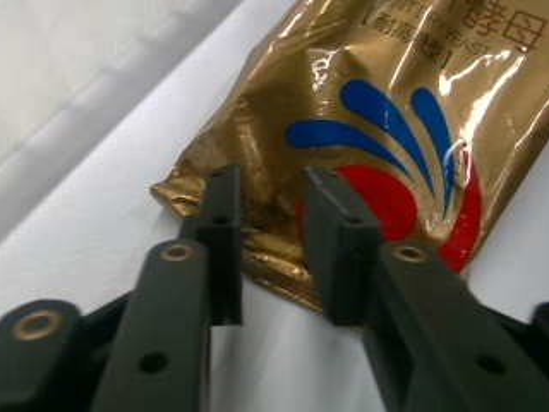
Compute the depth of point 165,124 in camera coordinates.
14.1 cm.
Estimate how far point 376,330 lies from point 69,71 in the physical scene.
About 13.4 cm.
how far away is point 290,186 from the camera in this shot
10.2 cm from the camera.
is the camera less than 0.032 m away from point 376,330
no
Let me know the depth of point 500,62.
It's about 10.3 cm away.
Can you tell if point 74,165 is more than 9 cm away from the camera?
yes
